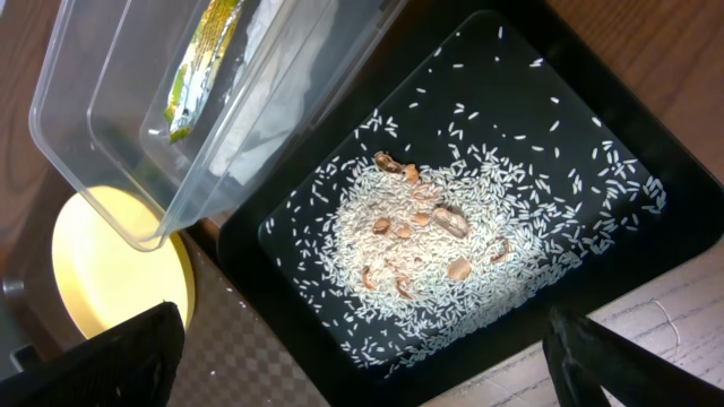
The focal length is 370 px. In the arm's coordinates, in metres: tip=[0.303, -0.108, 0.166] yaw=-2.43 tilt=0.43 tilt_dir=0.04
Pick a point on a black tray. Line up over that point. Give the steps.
Black tray: at (684, 231)
Where the gripper would land: (444, 214)
Offset right in the picture ≈ 0.131 m
Offset up in the picture ≈ 0.002 m
Picture right, in the arm's axes = (cos(yaw), sin(yaw)) = (cos(-2.43), sin(-2.43)) = (-0.757, -0.653)
Picture up, in the arm's axes = (-sin(yaw), cos(yaw)) = (0.653, -0.757)
Move = offset right × picture right + offset up × picture up = 0.131 × (-0.757, -0.653) + 0.002 × (0.653, -0.757) = (-0.098, -0.087) m
New position = tip + move = (0.303, -0.108) + (-0.098, -0.087) = (0.205, -0.195) m
Length of the move = √((-0.098)² + (-0.087)²) = 0.131 m
Lined up already (within 0.02 m)? 0.131 ≥ 0.02, so no
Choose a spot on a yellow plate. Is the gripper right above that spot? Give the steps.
Yellow plate: at (114, 278)
Where the gripper would land: (444, 214)
Offset right in the picture ≈ -0.334 m
Offset up in the picture ≈ -0.092 m
Picture right, in the arm's axes = (cos(yaw), sin(yaw)) = (cos(-2.43), sin(-2.43)) = (-0.757, -0.653)
Picture up, in the arm's axes = (-sin(yaw), cos(yaw)) = (0.653, -0.757)
Move = offset right × picture right + offset up × picture up = -0.334 × (-0.757, -0.653) + (-0.092) × (0.653, -0.757) = (0.193, 0.288) m
New position = tip + move = (0.303, -0.108) + (0.193, 0.288) = (0.496, 0.180) m
Length of the move = √(0.193² + 0.288²) = 0.347 m
Lined up (within 0.02 m)? 0.347 ≥ 0.02, so no
